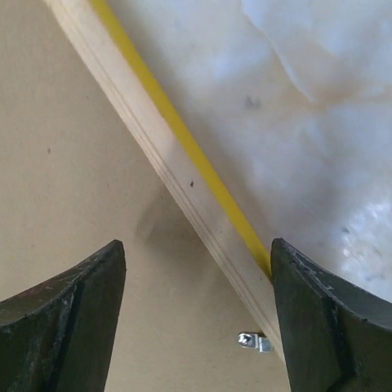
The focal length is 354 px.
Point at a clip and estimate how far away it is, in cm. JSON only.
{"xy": [255, 341], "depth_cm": 17.1}
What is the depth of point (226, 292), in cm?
17.0
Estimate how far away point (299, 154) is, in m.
0.15
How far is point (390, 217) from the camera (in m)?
0.14
